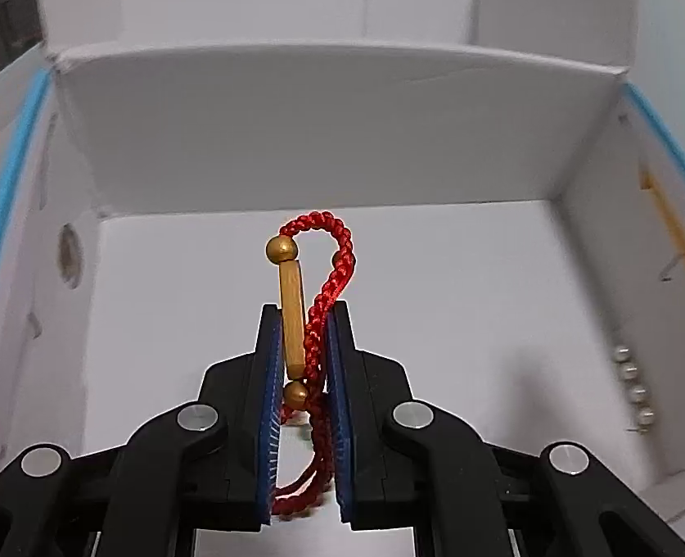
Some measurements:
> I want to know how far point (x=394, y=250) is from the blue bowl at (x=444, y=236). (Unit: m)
not in view
> How far back from the lens is point (x=117, y=212)? (Unit: m)
0.292
> In this picture, how far from the camera is point (x=510, y=216)? (Unit: m)
0.345
> What's the distance to the open white box at (x=592, y=255) from the camera position? (Unit: m)
0.326
